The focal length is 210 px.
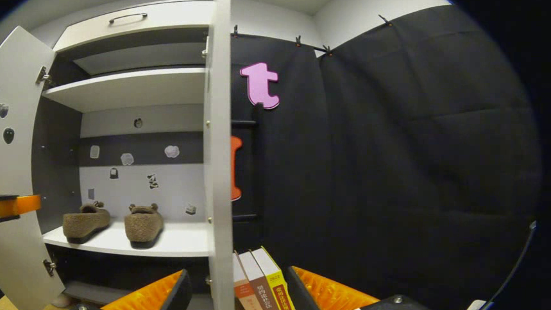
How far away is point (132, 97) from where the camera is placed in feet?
1.584

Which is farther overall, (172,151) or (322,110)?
(322,110)

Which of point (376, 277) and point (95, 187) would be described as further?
point (376, 277)

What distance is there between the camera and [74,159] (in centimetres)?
44.4

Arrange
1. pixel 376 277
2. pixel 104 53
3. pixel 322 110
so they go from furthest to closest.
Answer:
pixel 322 110 > pixel 376 277 > pixel 104 53

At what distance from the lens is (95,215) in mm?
345

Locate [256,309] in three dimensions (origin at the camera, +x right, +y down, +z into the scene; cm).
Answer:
(-2.4, 44.2, 38.3)

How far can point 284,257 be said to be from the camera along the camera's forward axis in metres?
0.853

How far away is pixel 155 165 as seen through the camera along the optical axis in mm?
583

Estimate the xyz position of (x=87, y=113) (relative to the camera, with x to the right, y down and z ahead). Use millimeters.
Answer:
(-654, -200, 494)

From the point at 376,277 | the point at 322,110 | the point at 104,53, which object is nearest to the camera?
the point at 104,53

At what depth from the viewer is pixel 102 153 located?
51.3 cm

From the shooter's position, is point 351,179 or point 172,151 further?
point 351,179

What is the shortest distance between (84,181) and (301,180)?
2.940 feet

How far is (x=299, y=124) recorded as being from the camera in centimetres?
98.0

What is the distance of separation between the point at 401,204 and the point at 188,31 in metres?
1.027

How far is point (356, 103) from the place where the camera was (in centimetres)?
99.1

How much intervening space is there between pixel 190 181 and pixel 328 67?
1083 millimetres

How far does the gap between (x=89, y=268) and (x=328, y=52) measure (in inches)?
67.74

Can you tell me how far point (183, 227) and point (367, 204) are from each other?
2.601 feet

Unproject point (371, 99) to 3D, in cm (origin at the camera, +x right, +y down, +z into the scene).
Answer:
(48.8, -32.0, 92.1)

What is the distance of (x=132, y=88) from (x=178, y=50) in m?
0.228

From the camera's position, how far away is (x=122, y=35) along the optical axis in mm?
369
